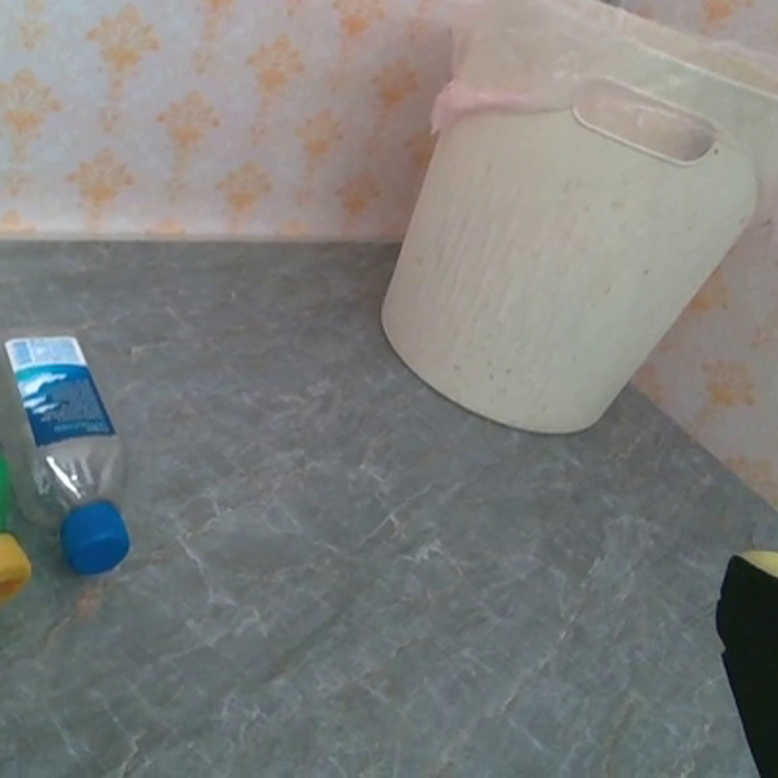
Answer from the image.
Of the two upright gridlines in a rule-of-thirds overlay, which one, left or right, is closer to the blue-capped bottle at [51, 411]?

Left

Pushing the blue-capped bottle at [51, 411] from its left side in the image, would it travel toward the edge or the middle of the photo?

The middle

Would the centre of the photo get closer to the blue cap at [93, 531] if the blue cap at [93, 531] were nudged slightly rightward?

Yes

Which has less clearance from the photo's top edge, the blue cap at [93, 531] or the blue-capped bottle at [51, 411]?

The blue-capped bottle

